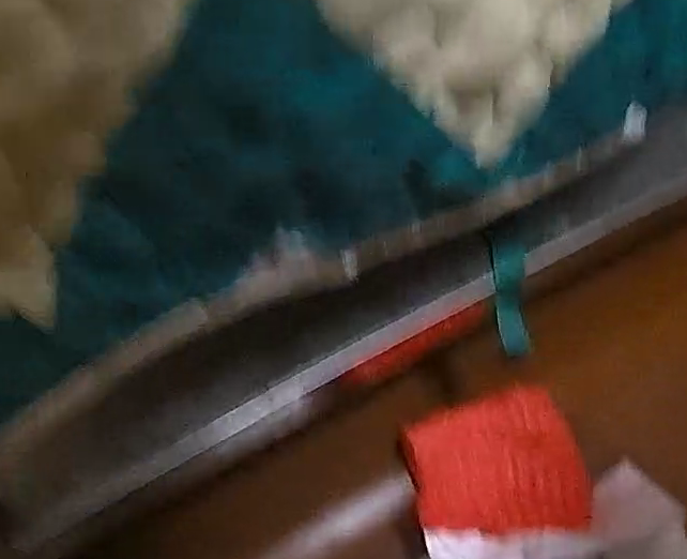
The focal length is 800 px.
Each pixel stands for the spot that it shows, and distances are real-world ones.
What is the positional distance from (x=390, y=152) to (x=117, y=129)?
7.7 cm

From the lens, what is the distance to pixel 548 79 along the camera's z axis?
22.5 centimetres

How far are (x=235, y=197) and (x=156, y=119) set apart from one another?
0.038m

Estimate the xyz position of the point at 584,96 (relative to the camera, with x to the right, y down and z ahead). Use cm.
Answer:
(7.5, -6.0, 24.4)

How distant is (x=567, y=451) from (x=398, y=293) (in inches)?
4.74

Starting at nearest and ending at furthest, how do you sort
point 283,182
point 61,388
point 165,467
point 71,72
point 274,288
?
point 71,72 < point 283,182 < point 61,388 < point 274,288 < point 165,467

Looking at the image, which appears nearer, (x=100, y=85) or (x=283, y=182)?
(x=100, y=85)

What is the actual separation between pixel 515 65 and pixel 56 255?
0.129m

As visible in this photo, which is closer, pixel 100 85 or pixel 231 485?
pixel 100 85

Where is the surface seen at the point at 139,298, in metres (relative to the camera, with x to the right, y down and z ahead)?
(-0.057, 0.004, 0.221)

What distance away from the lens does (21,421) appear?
0.225 meters

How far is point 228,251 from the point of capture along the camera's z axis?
22.3cm

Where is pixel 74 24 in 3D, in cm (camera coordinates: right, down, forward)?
(-5.1, -4.9, 14.0)

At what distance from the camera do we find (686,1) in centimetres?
22.9

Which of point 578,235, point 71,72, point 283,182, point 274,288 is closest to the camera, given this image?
point 71,72

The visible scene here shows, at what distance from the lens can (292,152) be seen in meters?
0.197

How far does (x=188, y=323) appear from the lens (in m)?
0.247

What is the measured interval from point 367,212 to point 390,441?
0.229 m

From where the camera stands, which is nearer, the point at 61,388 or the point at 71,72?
the point at 71,72

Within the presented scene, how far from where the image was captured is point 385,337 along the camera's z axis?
35.5 cm

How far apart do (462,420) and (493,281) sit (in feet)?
0.277

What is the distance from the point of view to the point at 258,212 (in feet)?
0.699

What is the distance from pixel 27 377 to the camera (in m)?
0.216
